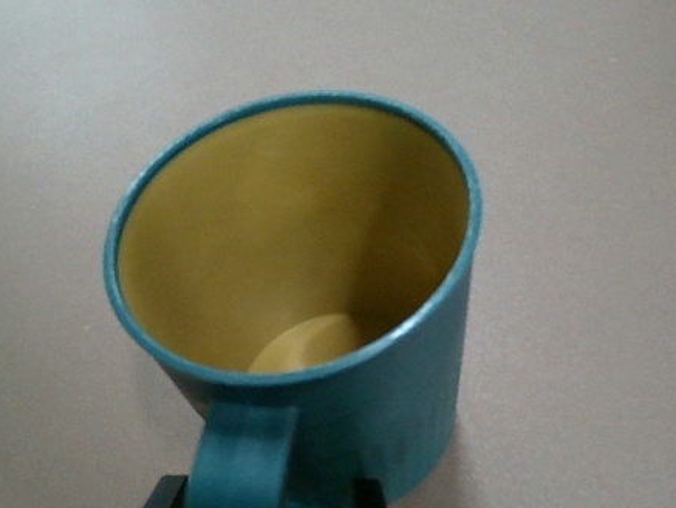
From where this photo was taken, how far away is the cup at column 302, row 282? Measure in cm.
20.1 centimeters.
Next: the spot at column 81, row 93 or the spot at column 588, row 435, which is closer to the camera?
The spot at column 588, row 435.
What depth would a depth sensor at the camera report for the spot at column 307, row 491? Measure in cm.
13.8 centimeters.
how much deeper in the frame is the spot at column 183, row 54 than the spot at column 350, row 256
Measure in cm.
16.8 centimeters.
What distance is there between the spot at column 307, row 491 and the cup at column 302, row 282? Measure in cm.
7.9 centimeters.
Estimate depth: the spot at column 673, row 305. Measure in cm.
21.2 centimeters.
